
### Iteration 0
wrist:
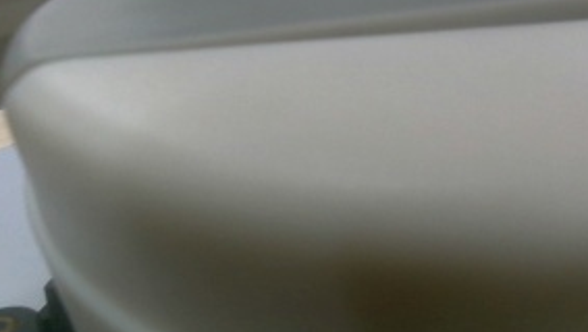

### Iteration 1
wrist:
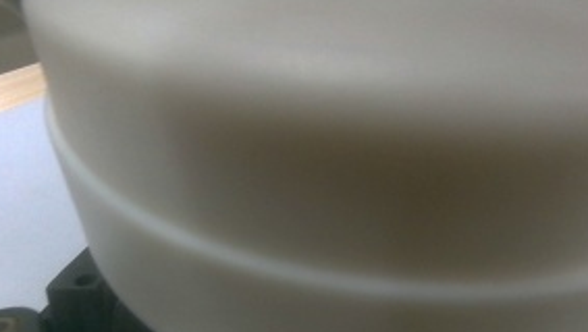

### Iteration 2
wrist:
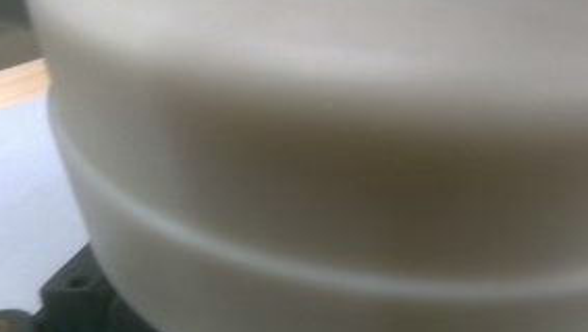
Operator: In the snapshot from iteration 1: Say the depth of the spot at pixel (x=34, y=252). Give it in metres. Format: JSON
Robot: {"value_m": 0.165}
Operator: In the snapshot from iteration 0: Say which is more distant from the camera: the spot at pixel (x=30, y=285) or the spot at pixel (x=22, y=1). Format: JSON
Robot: {"value": "spot at pixel (x=22, y=1)"}
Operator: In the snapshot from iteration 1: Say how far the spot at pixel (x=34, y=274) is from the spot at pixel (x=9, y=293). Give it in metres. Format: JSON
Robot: {"value_m": 0.009}
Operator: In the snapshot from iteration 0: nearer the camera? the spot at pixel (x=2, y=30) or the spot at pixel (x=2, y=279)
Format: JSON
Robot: {"value": "spot at pixel (x=2, y=279)"}
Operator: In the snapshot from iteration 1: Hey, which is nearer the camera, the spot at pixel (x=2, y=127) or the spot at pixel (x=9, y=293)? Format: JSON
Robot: {"value": "spot at pixel (x=9, y=293)"}
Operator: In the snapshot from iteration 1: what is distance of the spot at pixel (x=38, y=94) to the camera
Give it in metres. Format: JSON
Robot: {"value_m": 0.312}
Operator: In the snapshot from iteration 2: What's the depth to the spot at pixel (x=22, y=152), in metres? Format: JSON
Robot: {"value_m": 0.214}
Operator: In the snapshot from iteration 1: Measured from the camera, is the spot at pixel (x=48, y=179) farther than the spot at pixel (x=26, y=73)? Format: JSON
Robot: {"value": false}
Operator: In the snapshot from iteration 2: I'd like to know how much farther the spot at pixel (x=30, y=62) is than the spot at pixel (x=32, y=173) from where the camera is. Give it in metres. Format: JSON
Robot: {"value_m": 0.140}
